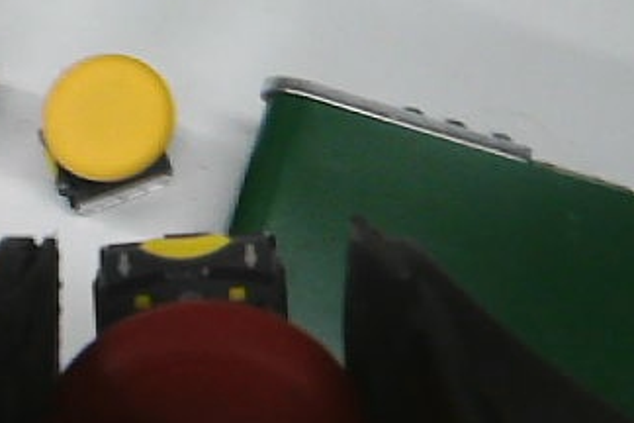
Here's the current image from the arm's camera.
Question: How much jaw opening does the yellow button at 108,120 require?
Answer: around 38 mm

